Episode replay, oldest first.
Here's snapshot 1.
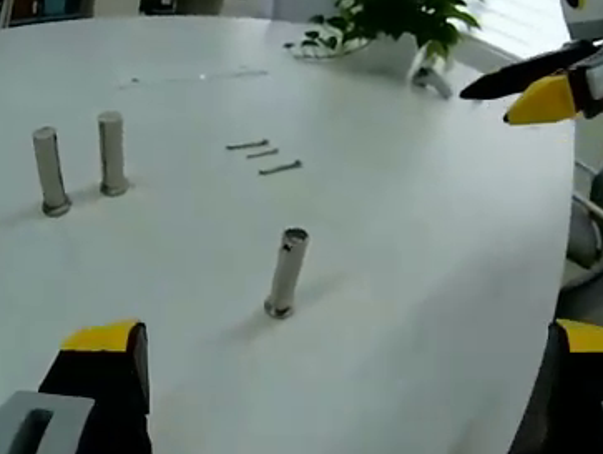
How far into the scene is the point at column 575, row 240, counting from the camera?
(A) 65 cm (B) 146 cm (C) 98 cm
C
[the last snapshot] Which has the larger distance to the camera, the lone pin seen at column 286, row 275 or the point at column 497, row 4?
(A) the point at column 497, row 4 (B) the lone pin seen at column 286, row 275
A
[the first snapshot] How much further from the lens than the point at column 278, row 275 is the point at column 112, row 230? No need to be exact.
4 cm.
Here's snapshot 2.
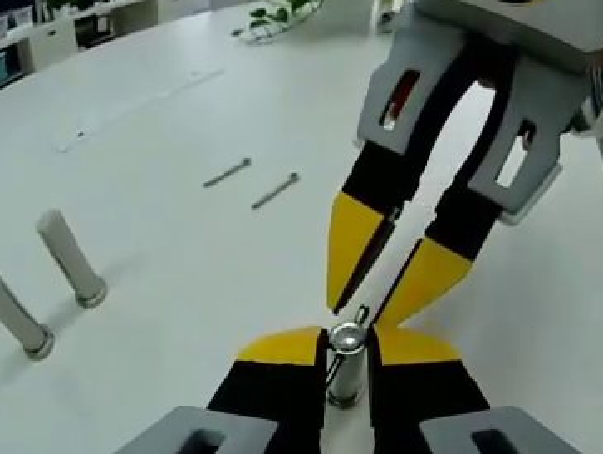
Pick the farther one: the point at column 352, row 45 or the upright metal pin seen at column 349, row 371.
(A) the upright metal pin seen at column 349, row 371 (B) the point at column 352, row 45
B
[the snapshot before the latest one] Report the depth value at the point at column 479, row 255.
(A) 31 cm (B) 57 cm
A
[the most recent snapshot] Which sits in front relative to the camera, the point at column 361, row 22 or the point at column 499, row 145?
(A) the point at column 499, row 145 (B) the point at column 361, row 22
A
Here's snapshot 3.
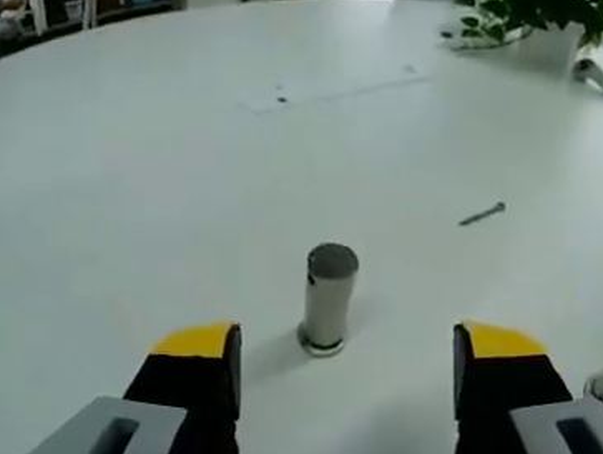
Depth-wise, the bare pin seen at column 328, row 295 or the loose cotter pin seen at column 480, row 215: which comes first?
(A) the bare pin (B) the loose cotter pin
A
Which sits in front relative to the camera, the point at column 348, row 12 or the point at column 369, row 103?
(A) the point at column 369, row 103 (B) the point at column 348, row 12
A
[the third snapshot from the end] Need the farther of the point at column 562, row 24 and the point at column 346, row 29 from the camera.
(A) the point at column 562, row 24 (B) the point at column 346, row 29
A
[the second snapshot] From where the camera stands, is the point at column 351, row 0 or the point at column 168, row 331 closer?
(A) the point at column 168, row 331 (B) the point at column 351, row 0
A
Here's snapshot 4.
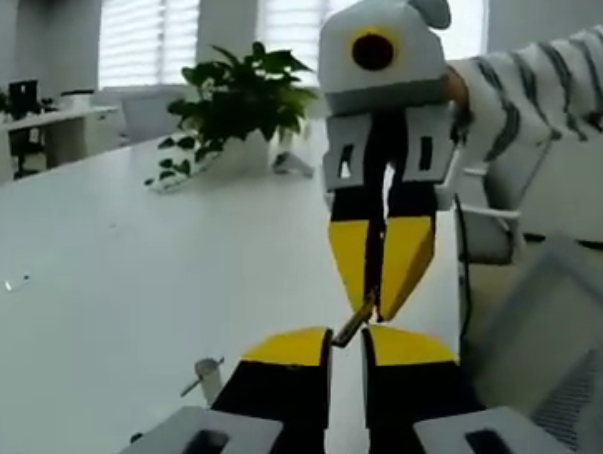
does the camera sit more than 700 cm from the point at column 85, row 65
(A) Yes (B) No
B
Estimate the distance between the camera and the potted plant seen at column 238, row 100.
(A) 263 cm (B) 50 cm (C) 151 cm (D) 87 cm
D
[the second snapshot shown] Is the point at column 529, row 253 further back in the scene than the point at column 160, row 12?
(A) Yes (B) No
B
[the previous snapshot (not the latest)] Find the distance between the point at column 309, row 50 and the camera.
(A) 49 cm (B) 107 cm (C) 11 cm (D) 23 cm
A
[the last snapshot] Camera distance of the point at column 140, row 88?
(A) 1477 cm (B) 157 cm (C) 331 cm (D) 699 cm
C
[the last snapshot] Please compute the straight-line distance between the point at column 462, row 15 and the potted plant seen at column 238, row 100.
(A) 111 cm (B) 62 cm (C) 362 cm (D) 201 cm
D
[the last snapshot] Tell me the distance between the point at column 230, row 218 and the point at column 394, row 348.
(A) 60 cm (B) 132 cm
A
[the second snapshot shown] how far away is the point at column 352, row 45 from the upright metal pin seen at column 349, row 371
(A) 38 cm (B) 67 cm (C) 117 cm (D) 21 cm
B
